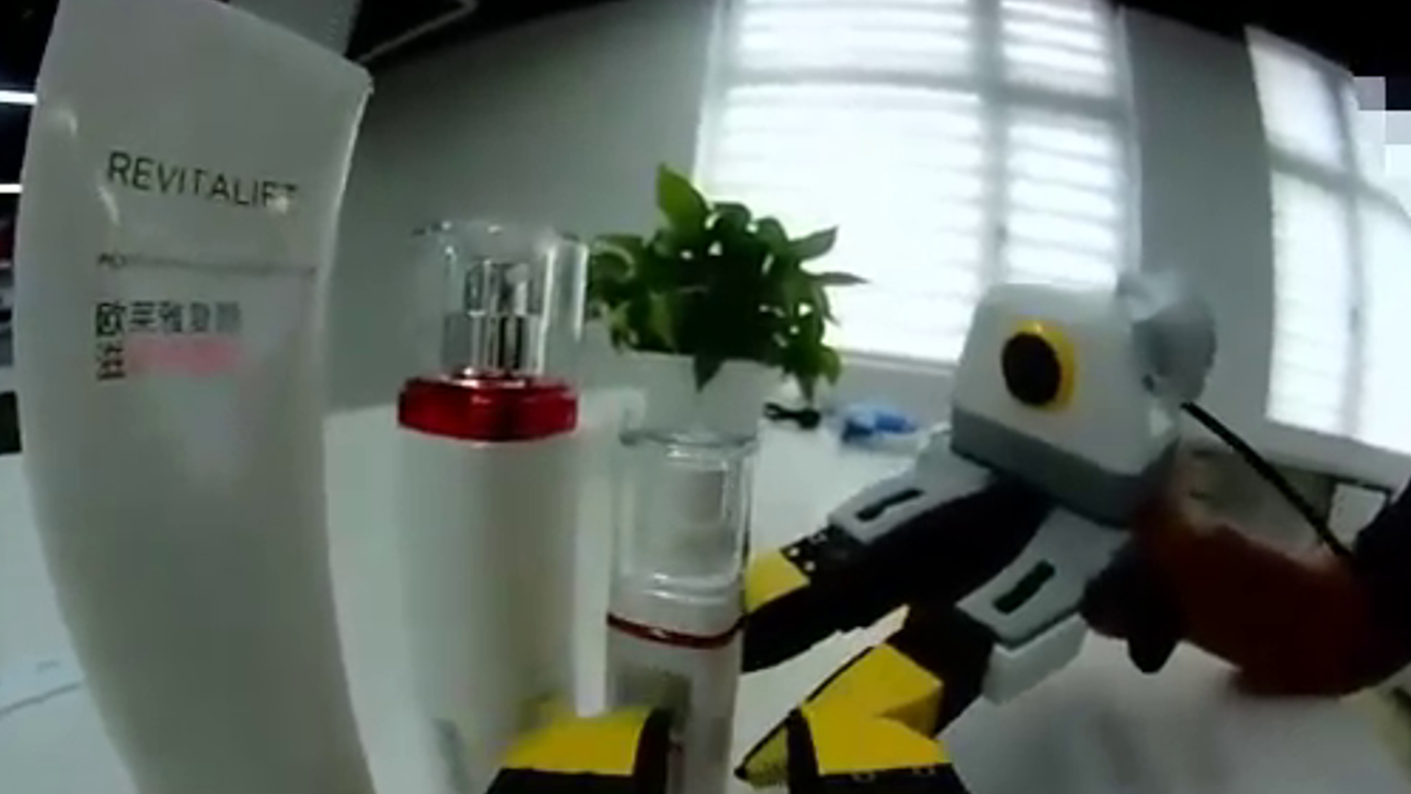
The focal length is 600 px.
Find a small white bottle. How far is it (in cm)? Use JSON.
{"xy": [684, 483], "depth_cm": 11.8}
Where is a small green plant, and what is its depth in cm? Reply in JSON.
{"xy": [718, 287], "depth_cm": 72.9}
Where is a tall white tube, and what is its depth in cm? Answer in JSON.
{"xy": [239, 143], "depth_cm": 5.3}
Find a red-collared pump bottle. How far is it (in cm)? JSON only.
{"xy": [491, 443], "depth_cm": 12.3}
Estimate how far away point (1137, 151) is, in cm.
170.8
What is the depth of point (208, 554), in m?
0.054
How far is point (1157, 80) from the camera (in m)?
1.618
